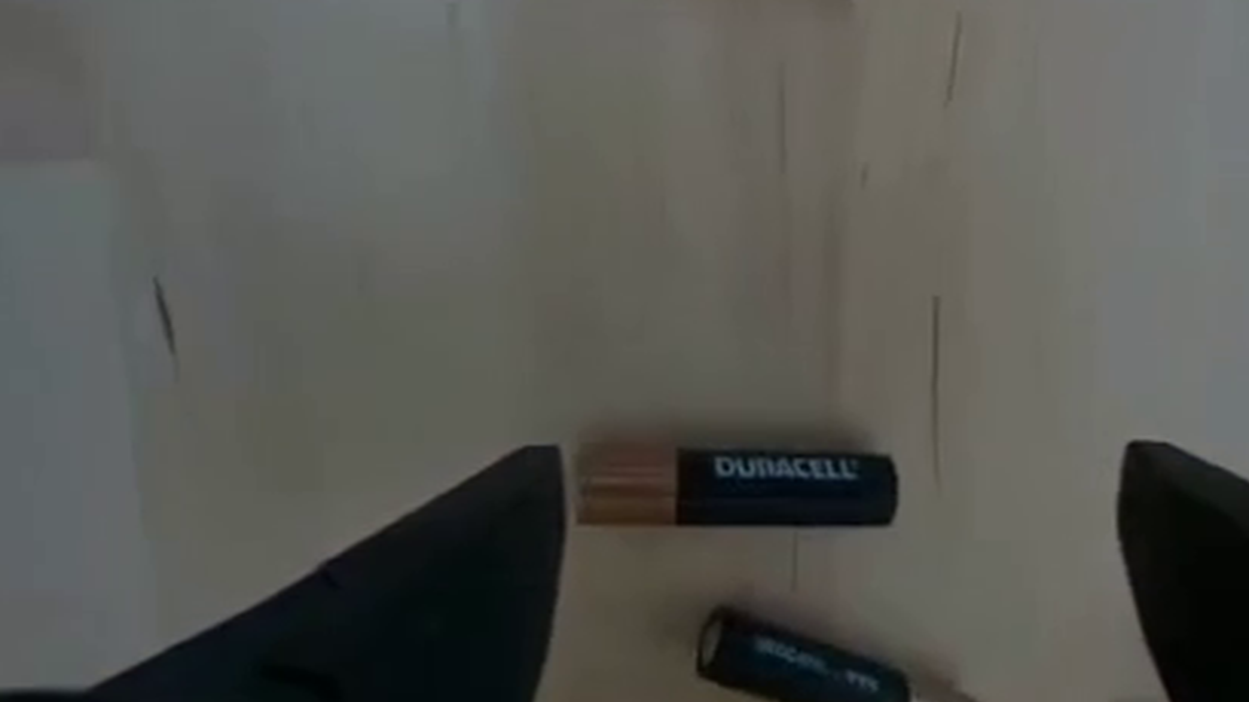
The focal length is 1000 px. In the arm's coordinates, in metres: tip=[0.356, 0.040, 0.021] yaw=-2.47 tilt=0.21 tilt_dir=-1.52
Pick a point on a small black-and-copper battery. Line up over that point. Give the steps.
Small black-and-copper battery: at (761, 660)
Where the gripper would land: (777, 409)
Offset right in the image ≈ -0.002 m
Offset up in the image ≈ -0.035 m
Image right, in the arm's axes = (cos(yaw), sin(yaw)) = (cos(-2.47), sin(-2.47)) = (-0.783, -0.622)
Image up, in the arm's axes = (-sin(yaw), cos(yaw)) = (0.622, -0.783)
Move = offset right × image right + offset up × image up = -0.002 × (-0.783, -0.622) + (-0.035) × (0.622, -0.783) = (-0.020, 0.029) m
Goal = tip + move = (0.356, 0.040) + (-0.020, 0.029) = (0.336, 0.069) m
Distance to move = √((-0.020)² + 0.029²) = 0.035 m
Lined up to begin with (within 0.02 m)? 0.035 ≥ 0.02, so no
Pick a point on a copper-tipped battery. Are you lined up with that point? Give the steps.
Copper-tipped battery: at (651, 486)
Where the gripper would land: (777, 409)
Offset right in the image ≈ -0.018 m
Offset up in the image ≈ -0.008 m
Image right, in the arm's axes = (cos(yaw), sin(yaw)) = (cos(-2.47), sin(-2.47)) = (-0.783, -0.622)
Image up, in the arm's axes = (-sin(yaw), cos(yaw)) = (0.622, -0.783)
Move = offset right × image right + offset up × image up = -0.018 × (-0.783, -0.622) + (-0.008) × (0.622, -0.783) = (0.009, 0.017) m
Goal = tip + move = (0.356, 0.040) + (0.009, 0.017) = (0.365, 0.057) m
Distance to move = √(0.009² + 0.017²) = 0.019 m
Lined up (within 0.02 m)? 0.019 < 0.02, so yes
